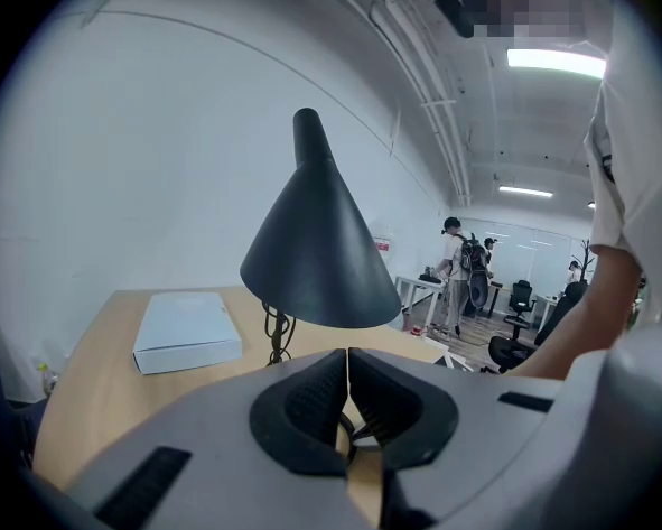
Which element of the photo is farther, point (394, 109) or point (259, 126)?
point (394, 109)

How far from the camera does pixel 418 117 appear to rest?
181.5cm

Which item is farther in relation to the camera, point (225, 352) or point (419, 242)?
point (419, 242)

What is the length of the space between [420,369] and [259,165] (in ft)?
3.372

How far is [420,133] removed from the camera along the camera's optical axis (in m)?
1.950

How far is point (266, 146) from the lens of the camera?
2.577ft

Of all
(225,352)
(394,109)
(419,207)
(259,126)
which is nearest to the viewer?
(225,352)

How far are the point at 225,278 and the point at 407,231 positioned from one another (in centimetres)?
216.7

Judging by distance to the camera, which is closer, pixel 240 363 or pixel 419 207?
pixel 240 363

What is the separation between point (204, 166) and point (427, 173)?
2.980m

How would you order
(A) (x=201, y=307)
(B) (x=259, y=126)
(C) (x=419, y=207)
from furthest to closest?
(C) (x=419, y=207) > (B) (x=259, y=126) > (A) (x=201, y=307)

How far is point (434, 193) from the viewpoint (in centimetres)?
272.8

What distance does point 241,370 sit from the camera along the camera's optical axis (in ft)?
1.108

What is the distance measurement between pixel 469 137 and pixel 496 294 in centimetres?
348.7

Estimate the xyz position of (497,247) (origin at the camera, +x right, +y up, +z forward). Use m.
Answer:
(4.293, 0.449, 3.198)

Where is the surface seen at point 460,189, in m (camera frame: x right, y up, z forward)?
(2.838, 1.661, 2.922)

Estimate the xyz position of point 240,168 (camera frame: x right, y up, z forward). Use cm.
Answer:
(-46.7, 48.5, 74.0)

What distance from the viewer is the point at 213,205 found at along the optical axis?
703 mm

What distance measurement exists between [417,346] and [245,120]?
1.296m

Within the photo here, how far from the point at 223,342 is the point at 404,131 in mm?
2557

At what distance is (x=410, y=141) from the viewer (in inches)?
70.54

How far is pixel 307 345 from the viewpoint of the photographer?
1.582 feet

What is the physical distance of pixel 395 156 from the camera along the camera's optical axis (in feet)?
5.370
